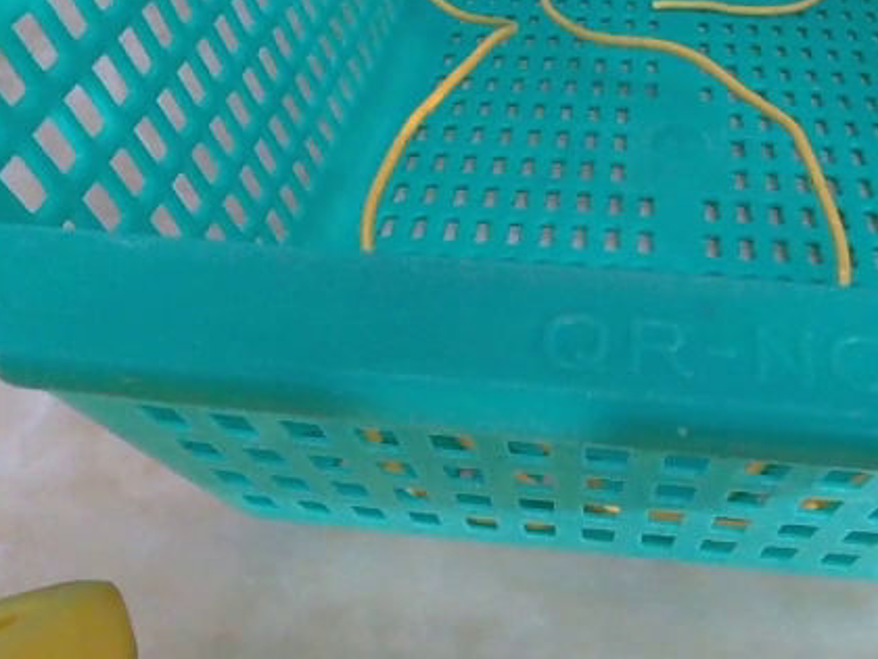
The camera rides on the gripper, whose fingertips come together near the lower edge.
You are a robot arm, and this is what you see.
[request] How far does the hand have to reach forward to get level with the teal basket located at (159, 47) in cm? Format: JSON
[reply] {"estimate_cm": 10.8}
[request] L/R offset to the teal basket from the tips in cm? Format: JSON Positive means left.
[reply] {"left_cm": 7.8}
